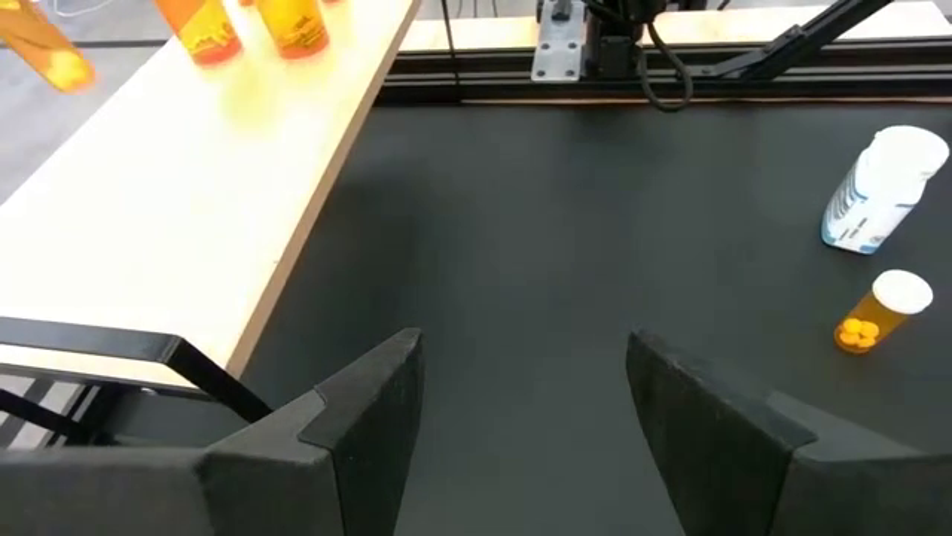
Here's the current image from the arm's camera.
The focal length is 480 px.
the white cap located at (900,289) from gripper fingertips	28.6 cm
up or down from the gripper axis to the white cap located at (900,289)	down
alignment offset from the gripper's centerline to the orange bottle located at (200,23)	left 20.7 cm; up 10.6 cm
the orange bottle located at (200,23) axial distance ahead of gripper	27.5 cm
